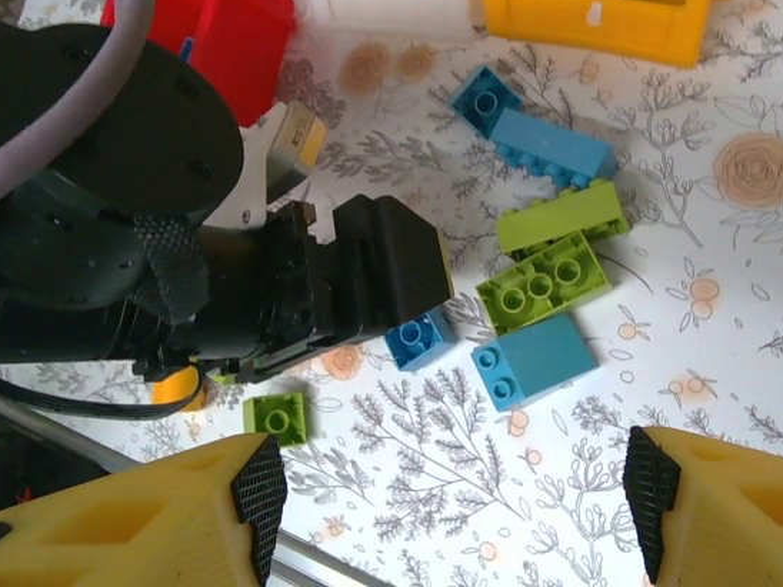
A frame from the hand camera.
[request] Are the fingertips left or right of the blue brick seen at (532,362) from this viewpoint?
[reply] left
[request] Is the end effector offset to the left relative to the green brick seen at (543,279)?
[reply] yes
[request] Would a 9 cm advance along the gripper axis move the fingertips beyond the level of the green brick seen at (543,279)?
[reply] no
